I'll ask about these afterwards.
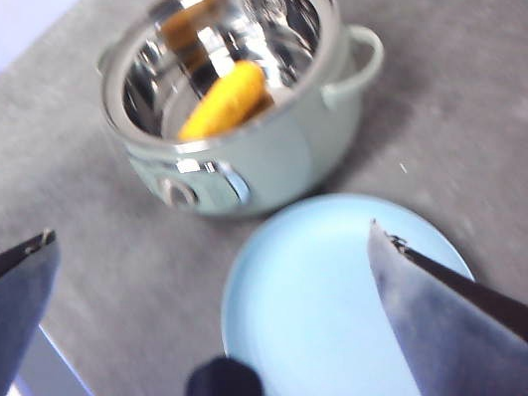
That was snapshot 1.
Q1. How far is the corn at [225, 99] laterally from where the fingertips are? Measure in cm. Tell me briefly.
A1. Estimate: 0.8 cm right.

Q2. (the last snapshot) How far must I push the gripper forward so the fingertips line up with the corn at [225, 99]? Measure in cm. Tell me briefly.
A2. About 32.2 cm along the axis.

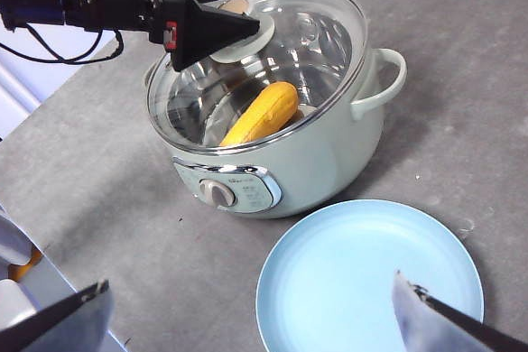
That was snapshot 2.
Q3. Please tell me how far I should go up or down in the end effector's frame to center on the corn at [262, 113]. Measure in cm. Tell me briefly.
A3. The corn at [262, 113] is 1.2 cm up.

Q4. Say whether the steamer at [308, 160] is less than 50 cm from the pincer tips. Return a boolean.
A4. true

